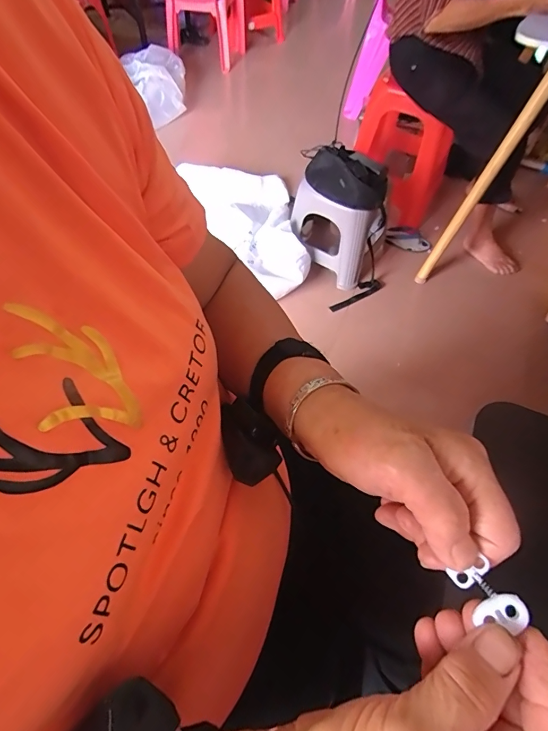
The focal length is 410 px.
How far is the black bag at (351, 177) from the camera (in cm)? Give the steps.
Edge pixels: (309, 162), (385, 197)
True size ≈ 25.9 cm
Size in the image = √((385 - 309)² + (197 - 162)²) = 84 px
Depth = focal length × true size / size in the image = 410 × 25.9 / 84 = 126.4 cm
